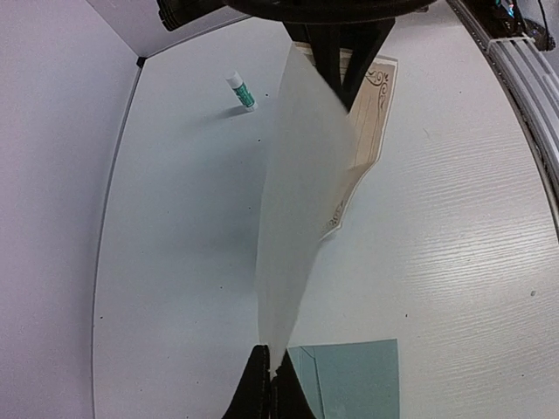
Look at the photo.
1. Tell me the distance from the camera to the spot at <330, 105>. Tell me briefly.
Approximately 0.174 m.
2. Tell me the distance from the camera to the spot at <331, 395>. Tell me briefly.
Approximately 0.281 m.
3. Tell me the distance from the camera to the spot at <95, 42>. Tell me briefly.
Approximately 0.531 m.
4. Tell me the distance from the camera to the spot at <159, 169>. Tell me briefly.
Approximately 0.491 m.
